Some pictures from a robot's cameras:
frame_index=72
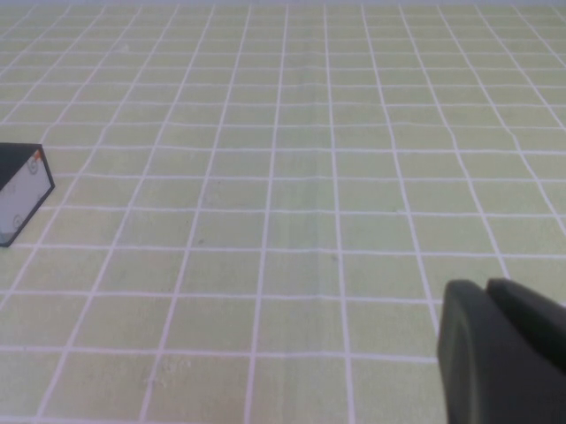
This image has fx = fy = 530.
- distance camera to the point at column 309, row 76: 0.52 meters
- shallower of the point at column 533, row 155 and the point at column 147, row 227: the point at column 147, row 227
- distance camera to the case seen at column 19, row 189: 0.35 meters
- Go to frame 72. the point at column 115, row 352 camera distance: 0.28 meters
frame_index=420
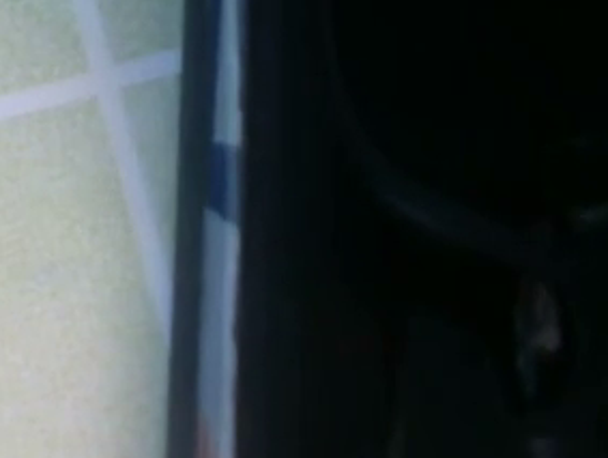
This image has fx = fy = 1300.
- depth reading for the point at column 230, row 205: 0.15 meters
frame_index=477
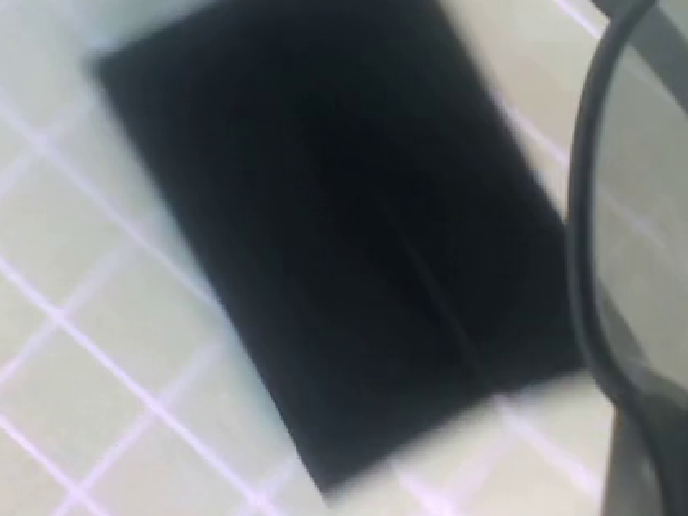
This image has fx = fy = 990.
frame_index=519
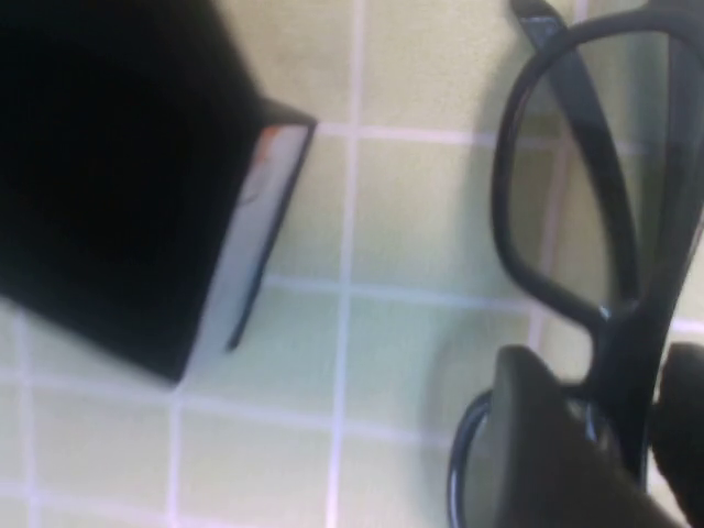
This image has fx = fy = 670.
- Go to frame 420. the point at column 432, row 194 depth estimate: 0.15 meters
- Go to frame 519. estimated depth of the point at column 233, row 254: 0.15 meters
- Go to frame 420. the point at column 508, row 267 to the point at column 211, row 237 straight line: 0.03 meters
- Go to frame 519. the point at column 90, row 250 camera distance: 0.14 meters
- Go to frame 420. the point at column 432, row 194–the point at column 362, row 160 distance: 0.01 meters
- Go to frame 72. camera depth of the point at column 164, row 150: 0.42 meters
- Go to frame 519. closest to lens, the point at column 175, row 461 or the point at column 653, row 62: the point at column 653, row 62
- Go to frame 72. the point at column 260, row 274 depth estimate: 0.32 meters
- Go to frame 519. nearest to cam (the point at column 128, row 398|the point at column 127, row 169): the point at column 127, row 169
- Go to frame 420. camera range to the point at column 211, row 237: 0.15 meters
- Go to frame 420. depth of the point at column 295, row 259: 0.15 meters
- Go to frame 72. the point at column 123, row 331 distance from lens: 0.29 meters
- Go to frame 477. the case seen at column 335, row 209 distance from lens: 0.35 meters
